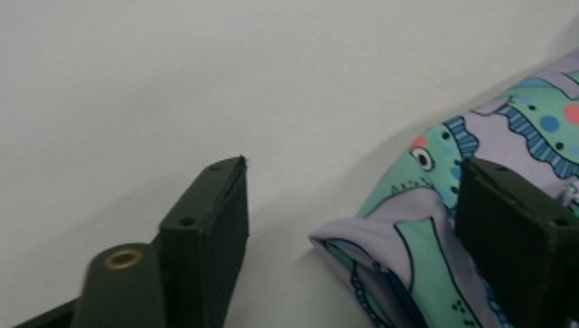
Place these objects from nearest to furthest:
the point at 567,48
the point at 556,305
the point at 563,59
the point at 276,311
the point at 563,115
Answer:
the point at 556,305, the point at 276,311, the point at 563,115, the point at 563,59, the point at 567,48

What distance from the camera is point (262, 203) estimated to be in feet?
0.413

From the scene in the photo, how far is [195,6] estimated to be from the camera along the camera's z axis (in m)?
0.173

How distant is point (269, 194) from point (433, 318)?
64 millimetres

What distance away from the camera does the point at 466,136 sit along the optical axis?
0.124 m

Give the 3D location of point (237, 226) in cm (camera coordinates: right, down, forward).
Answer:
(-1.1, 1.4, 8.7)

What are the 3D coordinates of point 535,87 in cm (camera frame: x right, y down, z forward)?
(9.7, -3.0, 14.4)

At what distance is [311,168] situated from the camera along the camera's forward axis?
5.30 inches

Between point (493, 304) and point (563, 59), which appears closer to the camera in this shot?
point (493, 304)

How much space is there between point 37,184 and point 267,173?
0.070 metres

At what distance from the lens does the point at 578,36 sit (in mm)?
202

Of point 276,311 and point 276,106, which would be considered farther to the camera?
point 276,106

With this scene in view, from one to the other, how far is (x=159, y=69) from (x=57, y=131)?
42 millimetres

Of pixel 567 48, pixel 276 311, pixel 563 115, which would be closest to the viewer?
pixel 276 311

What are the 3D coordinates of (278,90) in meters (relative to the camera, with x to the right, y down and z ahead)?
(-0.004, -0.029, 0.151)

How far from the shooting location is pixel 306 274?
0.115 metres

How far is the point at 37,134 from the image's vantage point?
0.424 ft

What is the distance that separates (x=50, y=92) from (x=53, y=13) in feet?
0.141

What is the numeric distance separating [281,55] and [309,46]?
1.4 centimetres

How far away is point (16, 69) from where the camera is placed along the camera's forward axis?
142mm

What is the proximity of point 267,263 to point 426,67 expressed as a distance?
0.372ft

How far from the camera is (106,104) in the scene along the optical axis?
13.9 cm

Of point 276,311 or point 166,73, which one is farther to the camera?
point 166,73
